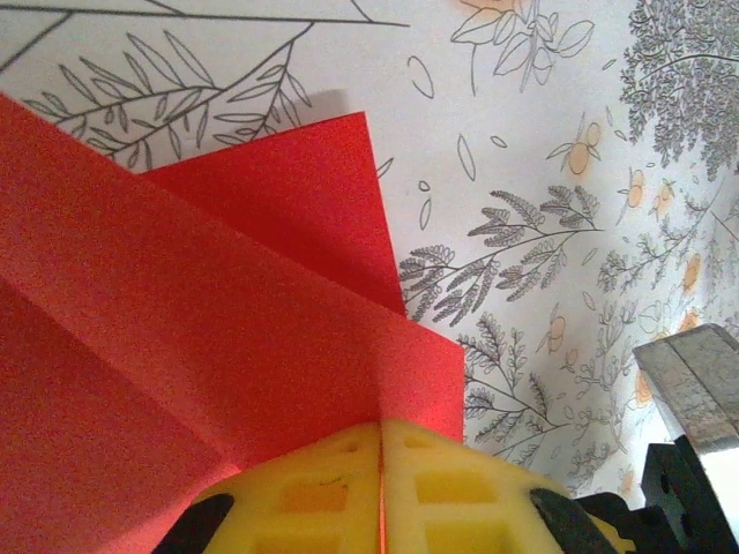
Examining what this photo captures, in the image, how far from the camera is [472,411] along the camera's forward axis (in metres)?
0.143

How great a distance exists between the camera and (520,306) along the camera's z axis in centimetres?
14.7

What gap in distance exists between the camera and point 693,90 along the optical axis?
0.195 m

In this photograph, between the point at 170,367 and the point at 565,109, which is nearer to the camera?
the point at 170,367

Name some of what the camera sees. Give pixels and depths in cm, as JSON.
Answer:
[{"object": "red paper", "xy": [232, 324], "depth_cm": 7.0}]

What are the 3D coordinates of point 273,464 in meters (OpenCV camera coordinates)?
(-0.016, 0.030, 0.072)

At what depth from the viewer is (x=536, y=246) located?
0.146m

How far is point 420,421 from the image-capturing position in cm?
9.8

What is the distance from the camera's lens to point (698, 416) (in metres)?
0.103

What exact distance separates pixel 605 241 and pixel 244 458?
0.155 metres

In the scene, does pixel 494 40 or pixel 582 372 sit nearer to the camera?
pixel 494 40

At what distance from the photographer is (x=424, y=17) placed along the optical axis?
0.332ft

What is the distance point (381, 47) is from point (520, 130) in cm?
5.3

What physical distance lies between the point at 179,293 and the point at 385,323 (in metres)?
0.037

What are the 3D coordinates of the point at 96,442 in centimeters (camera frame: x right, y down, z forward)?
(-4.1, 2.5, 6.6)

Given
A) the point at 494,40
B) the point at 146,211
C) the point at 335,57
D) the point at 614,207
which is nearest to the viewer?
the point at 146,211

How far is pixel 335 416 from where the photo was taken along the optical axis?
8.3 centimetres

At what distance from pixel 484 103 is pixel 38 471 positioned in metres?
0.120
